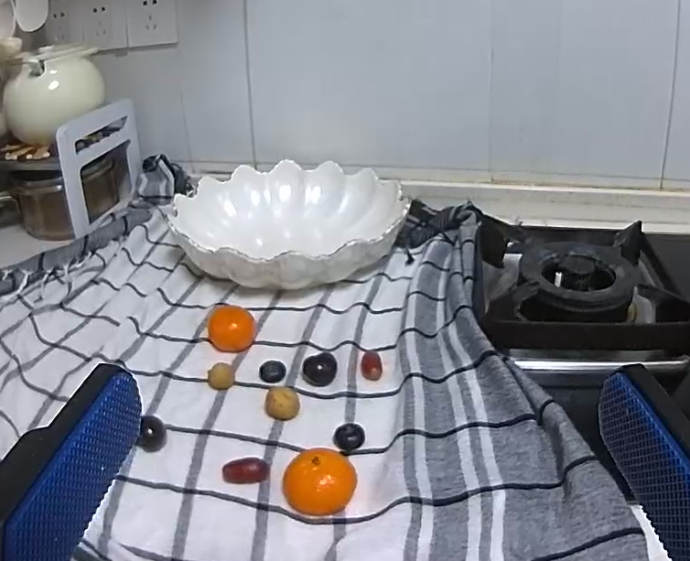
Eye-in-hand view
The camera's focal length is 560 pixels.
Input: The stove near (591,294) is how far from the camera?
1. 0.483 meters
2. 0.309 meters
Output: 1
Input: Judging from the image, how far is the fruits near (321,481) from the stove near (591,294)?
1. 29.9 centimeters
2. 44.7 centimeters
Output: 1
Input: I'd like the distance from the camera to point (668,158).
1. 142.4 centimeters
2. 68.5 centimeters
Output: 2
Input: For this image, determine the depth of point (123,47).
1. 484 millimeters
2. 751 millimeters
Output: 2
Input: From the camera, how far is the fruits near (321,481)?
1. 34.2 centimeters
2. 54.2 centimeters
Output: 1
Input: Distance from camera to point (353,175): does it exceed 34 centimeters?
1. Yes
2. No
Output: 1
